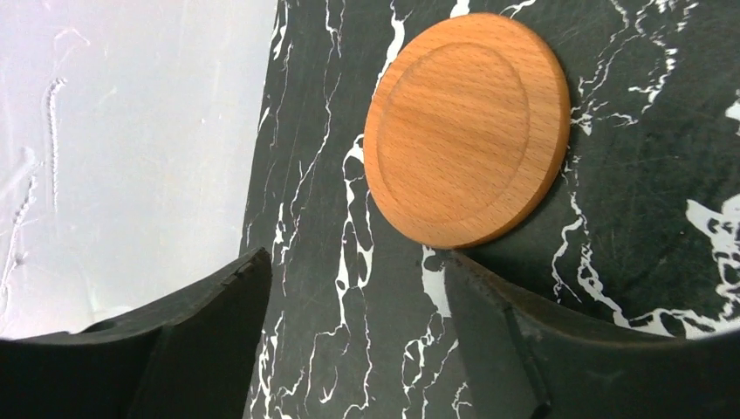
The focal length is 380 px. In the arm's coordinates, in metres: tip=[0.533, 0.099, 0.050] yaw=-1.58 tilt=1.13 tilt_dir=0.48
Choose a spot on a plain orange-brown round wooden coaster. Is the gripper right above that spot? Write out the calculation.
Plain orange-brown round wooden coaster: pixel (469, 122)
Spot straight below the gripper: (404, 255)
Gap right in the image ≈ 0.039 m
Gap up in the image ≈ 0.051 m
Image right, in the arm's axes = (cos(yaw), sin(yaw)) = (cos(-1.58), sin(-1.58)) = (-0.009, -1.000)
Image up, in the arm's axes = (-sin(yaw), cos(yaw)) = (1.000, -0.009)
Move = gap right * image right + gap up * image up = 0.039 * (-0.009, -1.000) + 0.051 * (1.000, -0.009) = (0.051, -0.039) m
New position = tip + move = (0.533, 0.099) + (0.051, -0.039) = (0.584, 0.060) m
Distance to move = sqrt(0.051^2 + (-0.039)^2) = 0.064 m
Lined up (within 0.02 m)? 0.064 >= 0.02, so no
